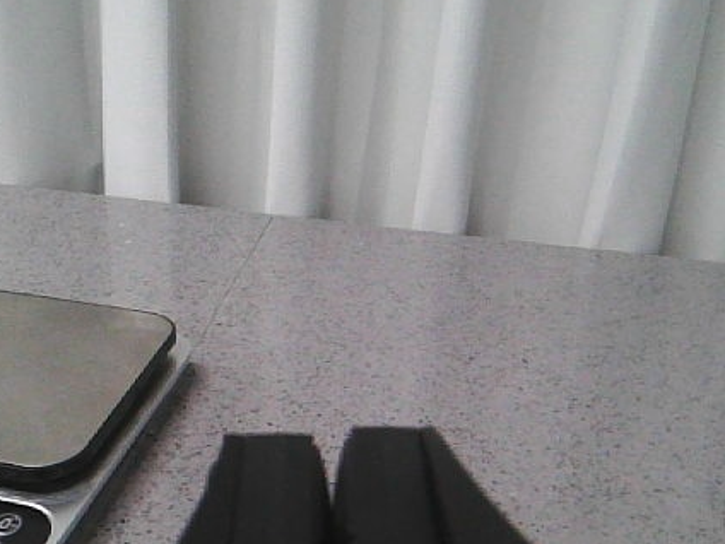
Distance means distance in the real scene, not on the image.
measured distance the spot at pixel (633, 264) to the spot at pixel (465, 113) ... 18 centimetres.
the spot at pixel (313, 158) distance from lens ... 72 centimetres.
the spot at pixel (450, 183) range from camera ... 71 centimetres.
